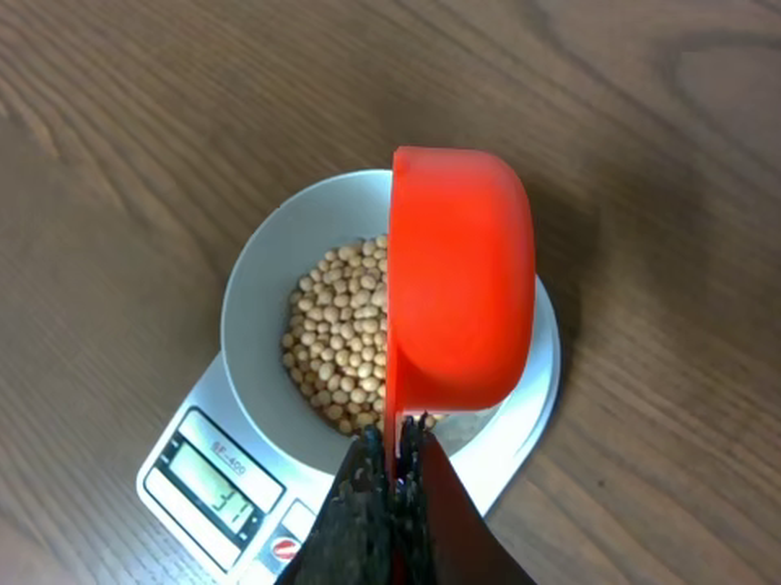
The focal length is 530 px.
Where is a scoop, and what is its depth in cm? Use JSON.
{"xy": [461, 257], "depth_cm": 9.0}
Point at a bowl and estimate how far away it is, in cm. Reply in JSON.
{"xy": [335, 213], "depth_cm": 22.8}
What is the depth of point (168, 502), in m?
0.27
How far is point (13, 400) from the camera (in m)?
0.33
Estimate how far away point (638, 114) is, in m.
0.28
